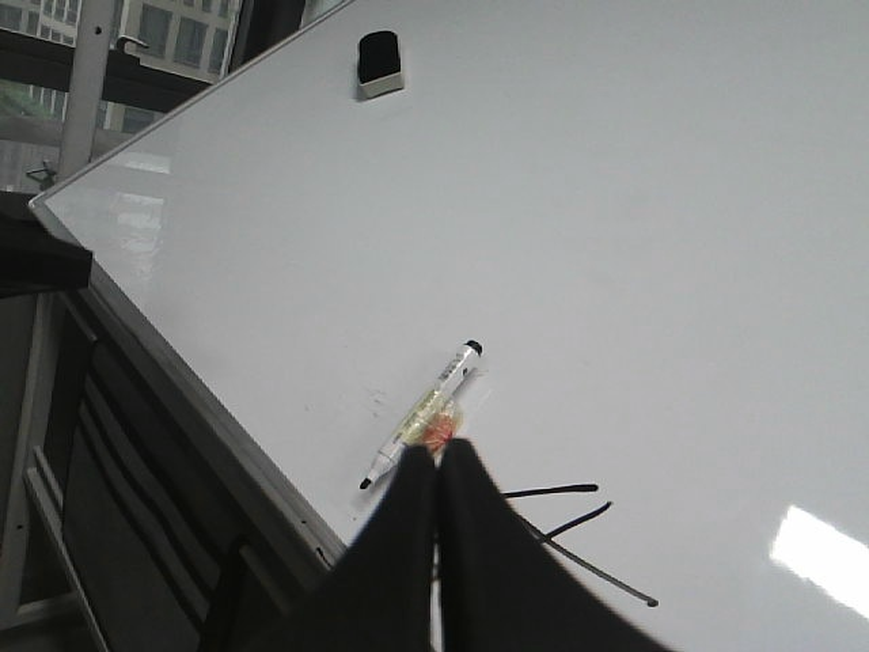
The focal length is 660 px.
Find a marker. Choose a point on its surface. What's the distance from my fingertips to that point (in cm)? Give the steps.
Where the fingertips would meet: at (444, 492), depth ≈ 11.7 cm
Marker: at (409, 433), depth ≈ 45.2 cm
Ahead = object depth - fingertip depth = 45.2 - 11.7 = 33.5 cm
Right of the fingertips ≈ -2.2 cm
Down from the fingertips ≈ 5.1 cm
Distance = √(ahead² + right² + down²) = √(33.5² + (-2.2)² + 5.1²) = 34.0 cm
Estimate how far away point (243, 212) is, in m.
0.724
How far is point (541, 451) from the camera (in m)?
0.434
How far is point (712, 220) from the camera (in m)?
0.519
